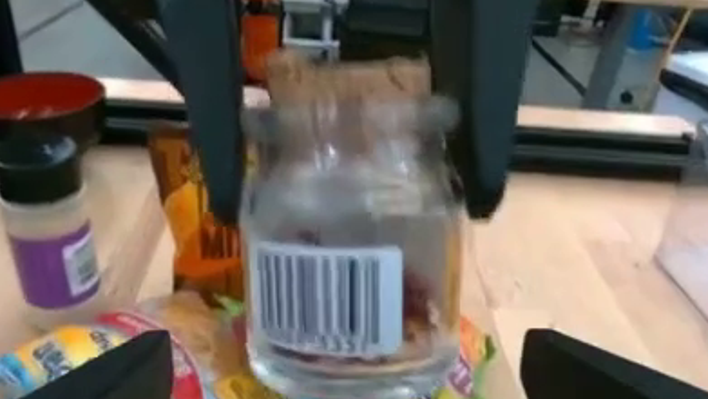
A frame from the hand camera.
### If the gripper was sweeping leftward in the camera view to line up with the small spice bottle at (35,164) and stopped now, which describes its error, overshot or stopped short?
Stopped short

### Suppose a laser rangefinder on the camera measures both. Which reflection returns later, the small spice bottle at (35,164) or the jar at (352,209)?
The small spice bottle

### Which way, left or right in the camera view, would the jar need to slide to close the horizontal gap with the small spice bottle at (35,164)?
Left

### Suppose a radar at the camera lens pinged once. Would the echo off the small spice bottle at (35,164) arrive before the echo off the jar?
No

